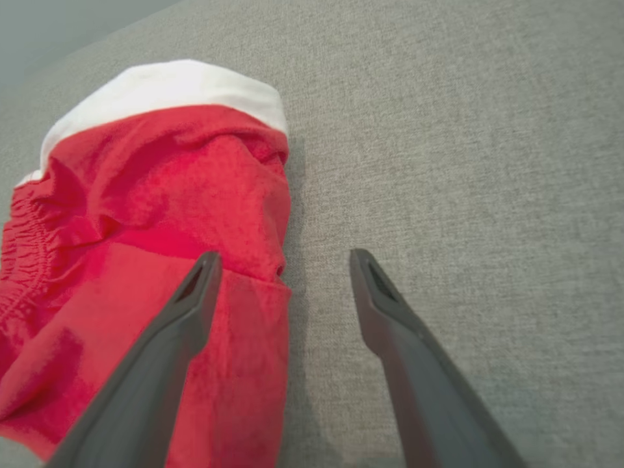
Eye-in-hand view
Of the surface at (299, 49) and the surface at (465, 102), the one sitting further away is the surface at (299, 49).
Comparing the surface at (333, 151) and the surface at (279, 207), the more distant object is the surface at (333, 151).
In this image, the depth of the surface at (357, 345) is roughly 13.0 cm.
